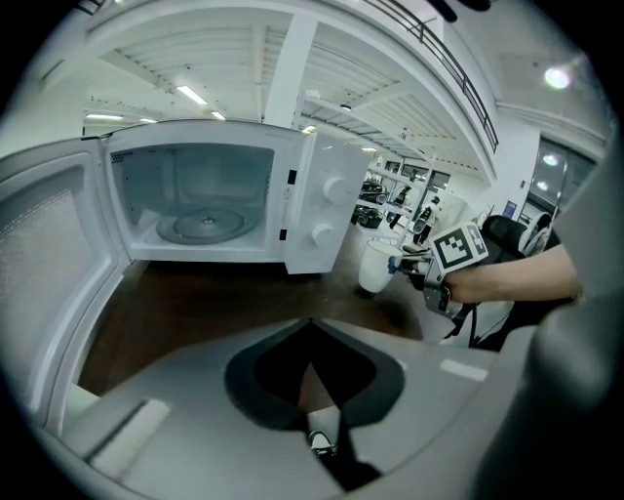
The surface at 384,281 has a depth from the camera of 28 cm.
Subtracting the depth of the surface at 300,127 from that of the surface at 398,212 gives -223 cm.
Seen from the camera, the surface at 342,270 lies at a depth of 35 cm.
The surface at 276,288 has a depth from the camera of 26 cm.
